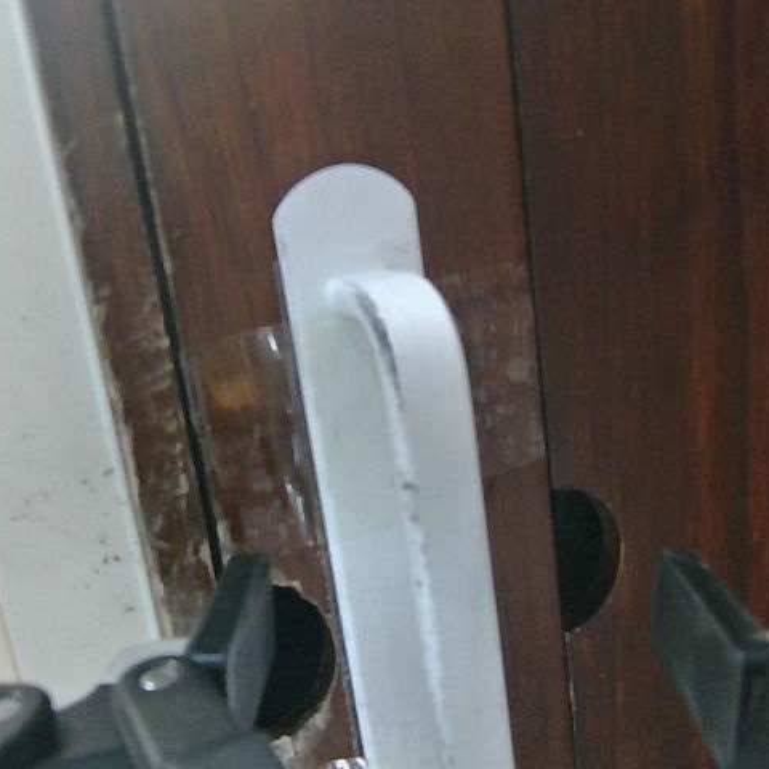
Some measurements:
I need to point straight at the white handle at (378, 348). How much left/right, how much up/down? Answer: 1.6cm left; 4.9cm up
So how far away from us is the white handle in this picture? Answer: About 13.0cm
